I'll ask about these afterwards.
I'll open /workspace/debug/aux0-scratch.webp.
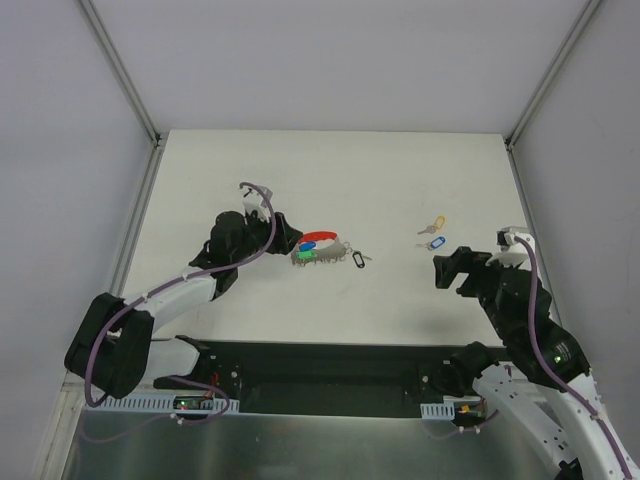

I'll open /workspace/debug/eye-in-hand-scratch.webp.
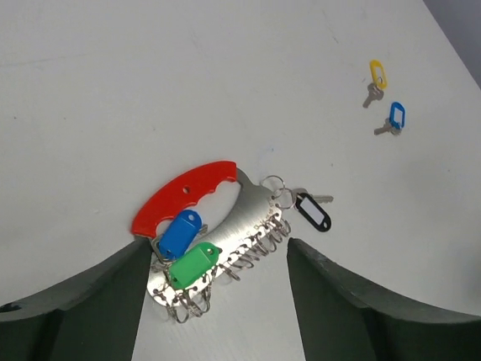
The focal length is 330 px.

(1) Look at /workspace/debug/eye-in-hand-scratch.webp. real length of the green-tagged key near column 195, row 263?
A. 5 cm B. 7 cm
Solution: A
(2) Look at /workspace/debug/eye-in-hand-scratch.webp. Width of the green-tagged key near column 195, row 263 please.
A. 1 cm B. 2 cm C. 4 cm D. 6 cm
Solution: B
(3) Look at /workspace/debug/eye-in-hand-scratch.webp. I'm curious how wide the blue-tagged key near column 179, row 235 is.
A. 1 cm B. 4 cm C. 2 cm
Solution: C
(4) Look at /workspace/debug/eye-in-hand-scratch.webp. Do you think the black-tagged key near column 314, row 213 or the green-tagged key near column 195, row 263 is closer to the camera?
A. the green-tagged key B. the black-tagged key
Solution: A
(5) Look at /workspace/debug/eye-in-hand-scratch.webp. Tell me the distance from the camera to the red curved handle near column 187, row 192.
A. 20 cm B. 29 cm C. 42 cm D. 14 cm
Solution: B
